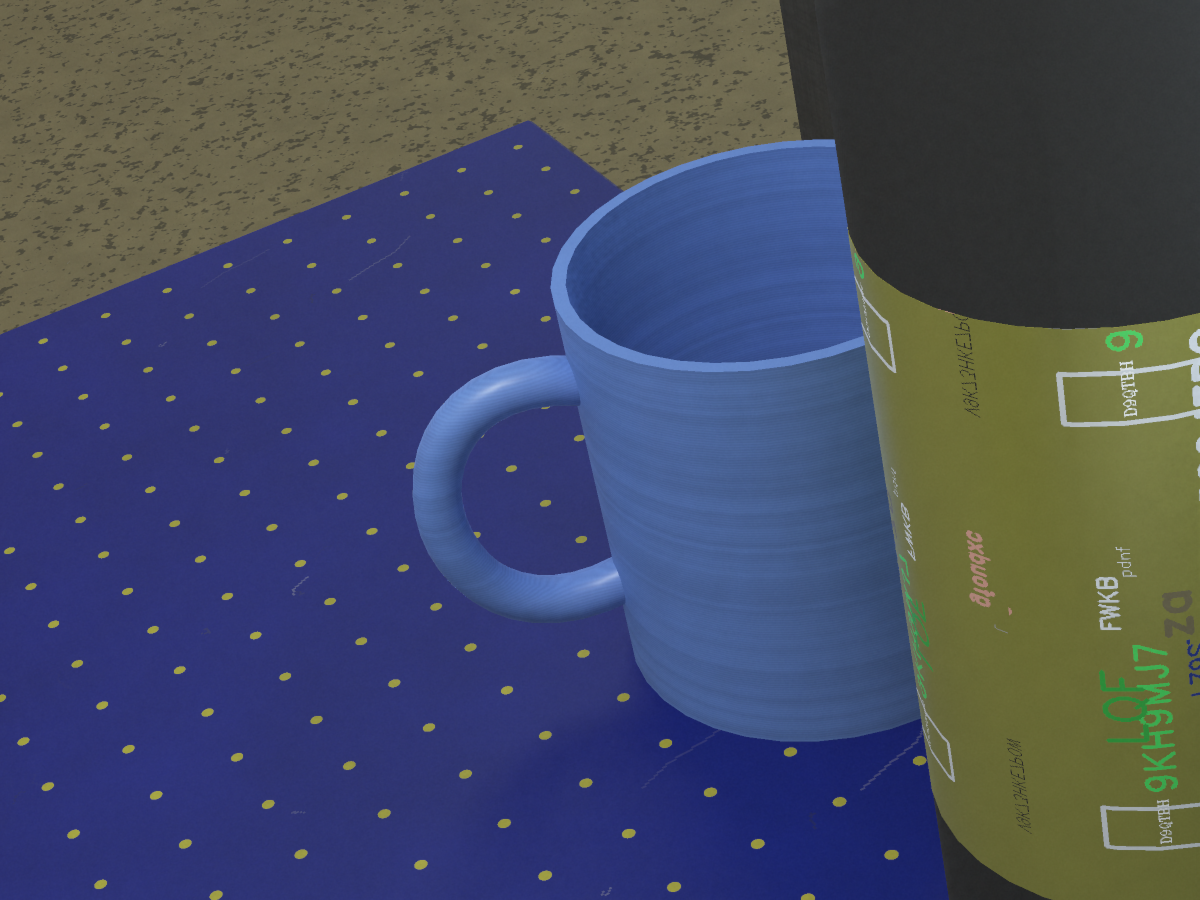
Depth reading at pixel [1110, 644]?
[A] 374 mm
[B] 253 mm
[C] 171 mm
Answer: A
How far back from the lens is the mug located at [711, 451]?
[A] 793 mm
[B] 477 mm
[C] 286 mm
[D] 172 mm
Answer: B
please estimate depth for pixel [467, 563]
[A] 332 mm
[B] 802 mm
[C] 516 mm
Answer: C
